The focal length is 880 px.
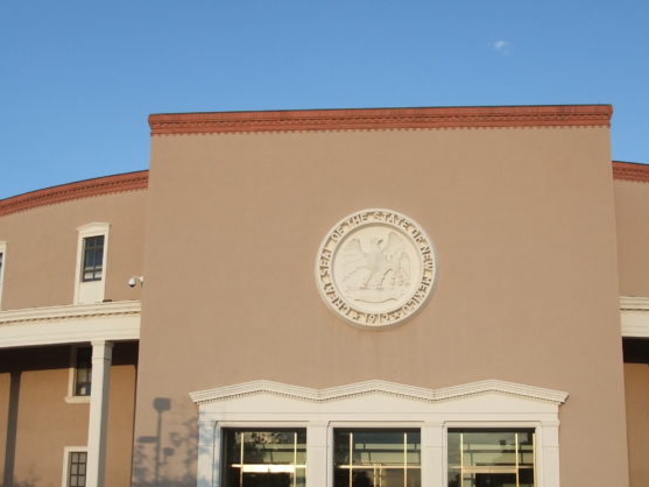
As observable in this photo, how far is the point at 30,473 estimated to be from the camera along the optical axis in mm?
30504

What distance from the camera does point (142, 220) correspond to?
30352 mm

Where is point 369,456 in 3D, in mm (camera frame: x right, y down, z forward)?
(1267, 5940, 24152)

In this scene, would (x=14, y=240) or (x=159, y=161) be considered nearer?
(x=159, y=161)

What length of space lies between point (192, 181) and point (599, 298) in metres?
12.5

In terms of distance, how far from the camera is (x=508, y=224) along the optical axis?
2515 cm

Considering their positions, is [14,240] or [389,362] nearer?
[389,362]

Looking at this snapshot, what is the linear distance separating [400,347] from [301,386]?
9.82 ft

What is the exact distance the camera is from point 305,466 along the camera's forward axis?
24158mm

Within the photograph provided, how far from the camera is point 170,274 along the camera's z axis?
1031 inches

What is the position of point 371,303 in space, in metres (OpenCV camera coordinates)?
(1.33, 1.71, 24.86)

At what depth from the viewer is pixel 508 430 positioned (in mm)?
23902

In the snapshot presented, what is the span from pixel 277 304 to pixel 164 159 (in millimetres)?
5886

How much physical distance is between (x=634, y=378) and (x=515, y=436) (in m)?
5.96

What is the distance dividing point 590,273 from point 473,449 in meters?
6.00

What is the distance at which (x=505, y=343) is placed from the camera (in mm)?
24217

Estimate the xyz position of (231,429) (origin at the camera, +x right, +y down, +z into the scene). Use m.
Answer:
(-2.65, 5.30, 24.87)

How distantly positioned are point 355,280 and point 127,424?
10235mm

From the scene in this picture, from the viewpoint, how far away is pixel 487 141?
84.9 ft

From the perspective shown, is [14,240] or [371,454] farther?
[14,240]

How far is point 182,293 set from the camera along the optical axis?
26.0 meters
